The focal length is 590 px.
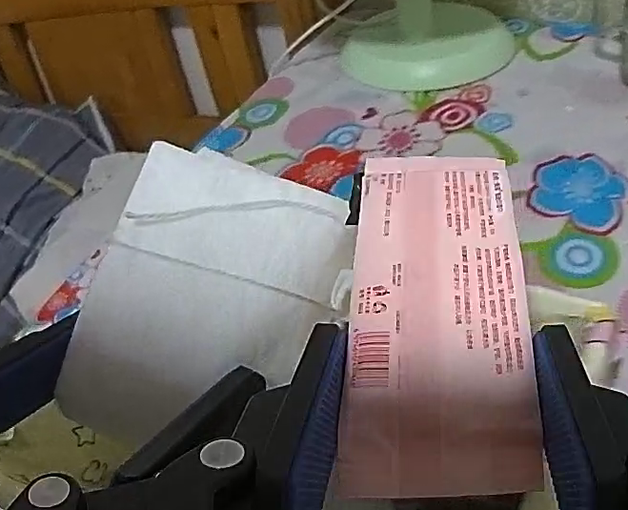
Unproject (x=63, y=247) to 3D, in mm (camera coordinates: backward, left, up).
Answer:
(-568, 260, 2)

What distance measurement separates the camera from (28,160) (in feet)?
2.895

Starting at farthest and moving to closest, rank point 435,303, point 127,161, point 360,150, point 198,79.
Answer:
point 198,79 → point 127,161 → point 360,150 → point 435,303

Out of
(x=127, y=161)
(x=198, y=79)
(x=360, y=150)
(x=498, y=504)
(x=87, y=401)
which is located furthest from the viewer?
(x=198, y=79)

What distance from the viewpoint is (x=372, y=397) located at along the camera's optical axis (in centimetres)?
11.3

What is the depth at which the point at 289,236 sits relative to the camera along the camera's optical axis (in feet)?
0.527

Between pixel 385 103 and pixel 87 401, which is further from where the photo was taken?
pixel 385 103

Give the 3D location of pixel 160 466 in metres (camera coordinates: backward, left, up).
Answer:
(-0.111, 0.032, -0.042)

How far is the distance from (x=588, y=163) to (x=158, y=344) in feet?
1.111

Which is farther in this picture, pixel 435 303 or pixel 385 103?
pixel 385 103

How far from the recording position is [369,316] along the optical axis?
4.83 inches

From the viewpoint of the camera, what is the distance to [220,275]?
0.512 ft

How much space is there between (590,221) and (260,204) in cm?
25.6

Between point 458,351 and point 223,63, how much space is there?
76.1cm

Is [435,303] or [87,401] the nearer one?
[435,303]

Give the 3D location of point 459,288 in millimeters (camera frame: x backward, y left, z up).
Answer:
(-123, -31, -7)

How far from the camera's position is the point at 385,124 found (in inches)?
18.36

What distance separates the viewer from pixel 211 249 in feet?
0.520

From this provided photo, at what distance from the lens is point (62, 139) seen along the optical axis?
91.7cm

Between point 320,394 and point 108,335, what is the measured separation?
0.075m

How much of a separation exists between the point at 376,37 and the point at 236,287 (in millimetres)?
458

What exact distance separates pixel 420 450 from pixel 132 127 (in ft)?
3.238

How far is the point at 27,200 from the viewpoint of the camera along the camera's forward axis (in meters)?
0.843
